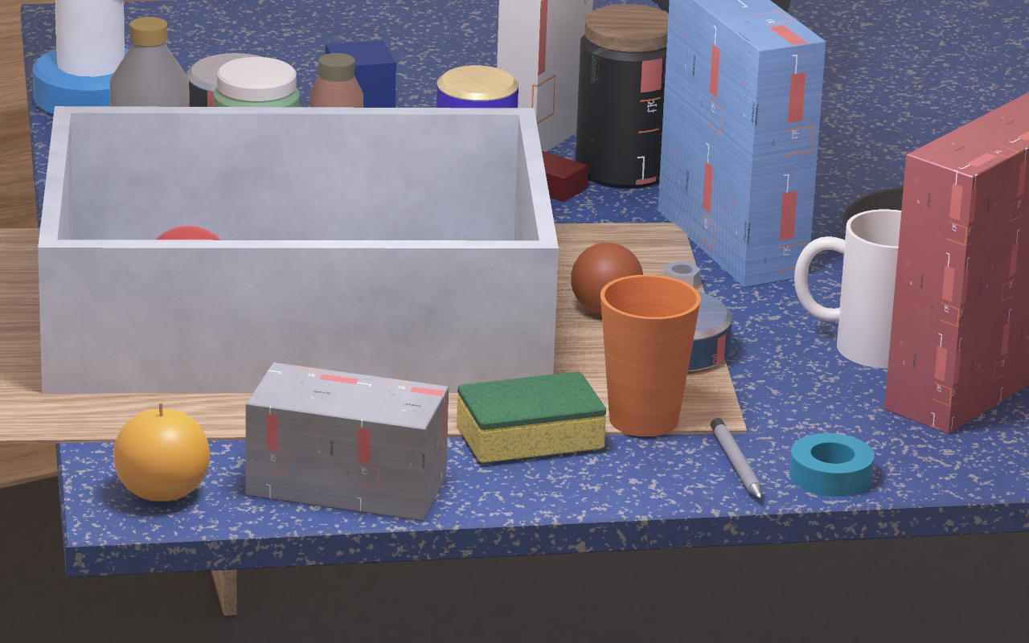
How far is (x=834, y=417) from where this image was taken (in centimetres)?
275.8

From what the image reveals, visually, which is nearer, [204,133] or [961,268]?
[961,268]

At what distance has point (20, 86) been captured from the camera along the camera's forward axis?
4.113 metres

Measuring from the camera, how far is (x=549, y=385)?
8.893ft

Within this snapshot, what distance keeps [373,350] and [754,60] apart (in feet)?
1.270

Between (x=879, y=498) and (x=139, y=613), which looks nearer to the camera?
(x=879, y=498)

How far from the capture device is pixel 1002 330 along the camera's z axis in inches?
108.40

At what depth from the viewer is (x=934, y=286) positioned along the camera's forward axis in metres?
2.702

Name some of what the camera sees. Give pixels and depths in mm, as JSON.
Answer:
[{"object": "pen", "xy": [736, 456], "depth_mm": 2672}, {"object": "nut", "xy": [684, 272], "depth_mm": 2951}]

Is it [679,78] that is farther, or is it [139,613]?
[139,613]

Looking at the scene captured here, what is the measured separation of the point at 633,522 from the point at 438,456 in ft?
0.477

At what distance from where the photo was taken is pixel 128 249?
8.849 feet

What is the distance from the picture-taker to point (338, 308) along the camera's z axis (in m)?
2.730

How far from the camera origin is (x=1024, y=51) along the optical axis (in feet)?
11.210

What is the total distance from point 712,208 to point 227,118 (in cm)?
39.6

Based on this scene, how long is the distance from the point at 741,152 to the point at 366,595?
128.3 cm

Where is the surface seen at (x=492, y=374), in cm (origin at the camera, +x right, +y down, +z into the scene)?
(-1.6, 3.9, 276.2)

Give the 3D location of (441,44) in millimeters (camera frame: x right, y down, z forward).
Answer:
(-67, -253, 3387)
